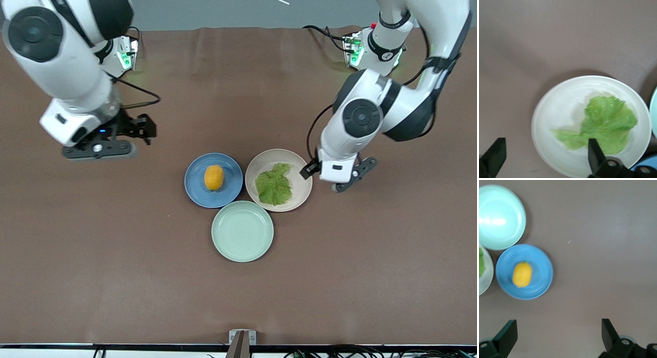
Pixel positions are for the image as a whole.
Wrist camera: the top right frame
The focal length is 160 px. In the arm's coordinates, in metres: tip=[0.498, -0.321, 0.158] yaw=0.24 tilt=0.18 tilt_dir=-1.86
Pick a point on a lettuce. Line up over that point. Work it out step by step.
Lettuce: at (604, 121)
Spot straight below the gripper: (558, 101)
Gap right in the image ≈ 0.092 m
Gap up in the image ≈ -0.042 m
Image right, in the arm's axes = (cos(yaw), sin(yaw)) = (cos(0.24), sin(0.24)) = (0.971, 0.238)
Image up, in the arm's axes = (-sin(yaw), cos(yaw)) = (-0.238, 0.971)
Move = gap right × image right + gap up × image up = 0.092 × (0.971, 0.238) + (-0.042) × (-0.238, 0.971) = (0.099, -0.019) m
Goal = tip + move = (0.498, -0.321) + (0.099, -0.019) = (0.597, -0.340) m
Distance to move = √(0.099² + (-0.019)²) = 0.101 m
Lined up before the move (within 0.02 m)? 0.101 ≥ 0.02, so no
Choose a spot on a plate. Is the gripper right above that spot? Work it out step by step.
Plate: at (555, 124)
Spot straight below the gripper: (558, 101)
Gap right in the image ≈ -0.008 m
Gap up in the image ≈ -0.054 m
Image right, in the arm's axes = (cos(yaw), sin(yaw)) = (cos(0.24), sin(0.24)) = (0.971, 0.238)
Image up, in the arm's axes = (-sin(yaw), cos(yaw)) = (-0.238, 0.971)
Move = gap right × image right + gap up × image up = -0.008 × (0.971, 0.238) + (-0.054) × (-0.238, 0.971) = (0.005, -0.054) m
Goal = tip + move = (0.498, -0.321) + (0.005, -0.054) = (0.503, -0.375) m
Distance to move = √(0.005² + (-0.054)²) = 0.054 m
Lined up (within 0.02 m)? 0.054 ≥ 0.02, so no
